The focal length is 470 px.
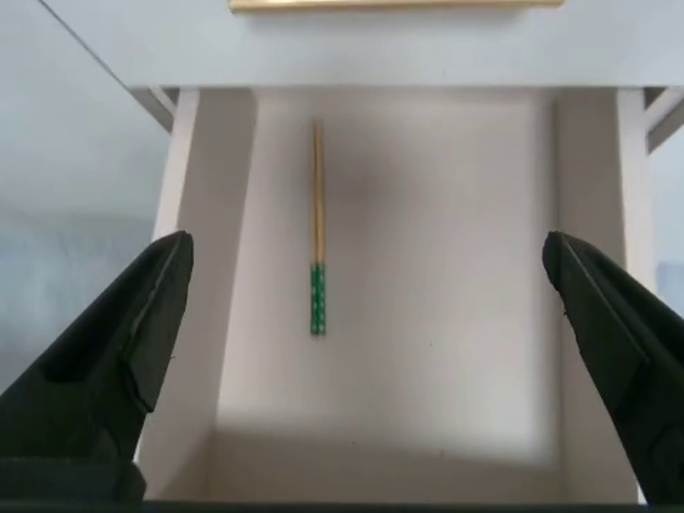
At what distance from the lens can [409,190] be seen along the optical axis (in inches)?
18.16

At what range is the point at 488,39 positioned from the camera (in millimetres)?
234

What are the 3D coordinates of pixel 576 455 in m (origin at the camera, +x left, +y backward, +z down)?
(-0.194, -0.387, 0.165)

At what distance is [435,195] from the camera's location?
0.458 metres

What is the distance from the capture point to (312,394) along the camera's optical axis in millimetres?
446

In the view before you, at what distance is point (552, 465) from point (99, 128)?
0.468 m

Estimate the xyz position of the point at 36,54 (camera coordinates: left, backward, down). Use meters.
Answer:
(0.180, -0.271, -0.119)

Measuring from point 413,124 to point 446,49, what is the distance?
0.221m

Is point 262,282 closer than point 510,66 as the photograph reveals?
No

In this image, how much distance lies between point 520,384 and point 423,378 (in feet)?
0.282

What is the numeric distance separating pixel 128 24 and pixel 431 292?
12.78 inches

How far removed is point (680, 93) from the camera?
288 mm

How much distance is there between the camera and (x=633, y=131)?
0.310 meters

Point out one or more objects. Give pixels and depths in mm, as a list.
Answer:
- drawer (453,314): 441 mm
- chopsticks (317,227): 470 mm

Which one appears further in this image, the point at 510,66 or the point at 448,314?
the point at 448,314

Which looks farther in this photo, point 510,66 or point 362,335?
point 362,335

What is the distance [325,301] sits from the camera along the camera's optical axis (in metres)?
0.461

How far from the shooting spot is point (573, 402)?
15.56 inches
